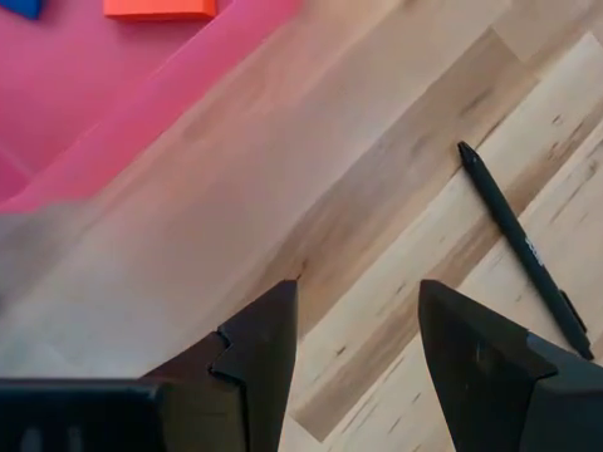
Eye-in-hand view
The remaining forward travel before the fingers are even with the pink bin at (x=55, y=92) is 9.9 cm.
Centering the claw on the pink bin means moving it 13.6 cm left and 5.2 cm up.
